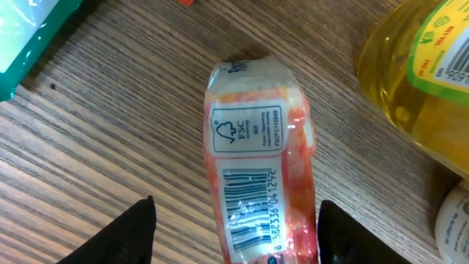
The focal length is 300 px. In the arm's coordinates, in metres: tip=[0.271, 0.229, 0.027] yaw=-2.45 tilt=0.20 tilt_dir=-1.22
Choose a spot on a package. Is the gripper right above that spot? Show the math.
Package: pixel (259, 133)
Going straight down, the gripper lands at: (235, 214)
Error right in the image: about 0.004 m
Error up in the image: about 0.032 m
Image right, in the arm's axes = (cos(yaw), sin(yaw)) = (cos(-2.45), sin(-2.45)) = (-0.770, -0.638)
Image up, in the arm's axes = (-sin(yaw), cos(yaw)) = (0.638, -0.770)
Move = error right * image right + error up * image up = 0.004 * (-0.770, -0.638) + 0.032 * (0.638, -0.770) = (0.017, -0.027) m
New position = tip + move = (0.271, 0.229) + (0.017, -0.027) = (0.288, 0.202) m
Distance to move = sqrt(0.017^2 + (-0.027)^2) = 0.032 m
Lined up (within 0.02 m)? 0.032 >= 0.02, so no
